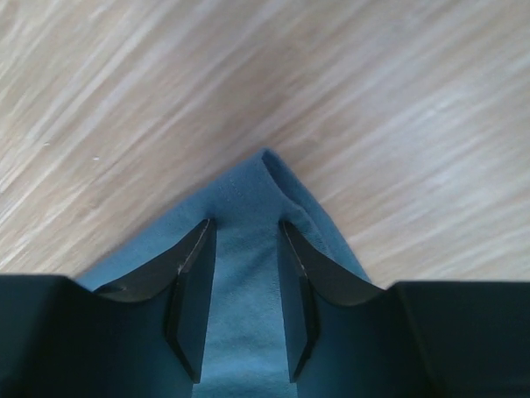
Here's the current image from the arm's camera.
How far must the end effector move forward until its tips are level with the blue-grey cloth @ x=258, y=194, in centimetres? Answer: 0.9 centimetres
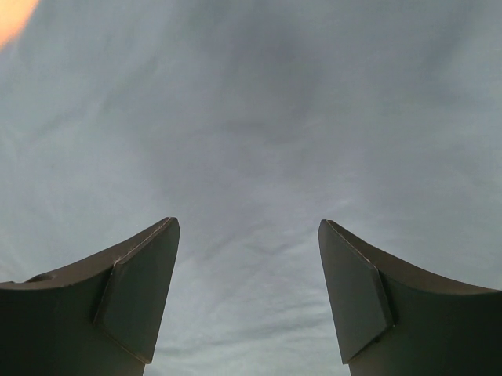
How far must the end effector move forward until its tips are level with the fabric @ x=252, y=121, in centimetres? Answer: 10.4 centimetres
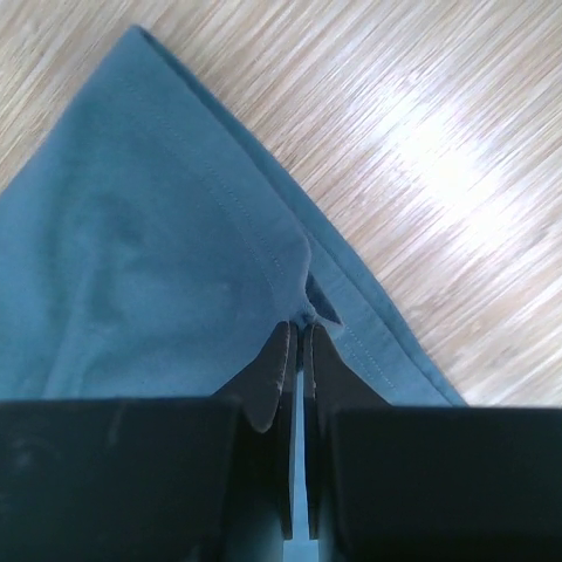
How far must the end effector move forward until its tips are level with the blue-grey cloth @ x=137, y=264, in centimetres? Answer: 4.2 centimetres
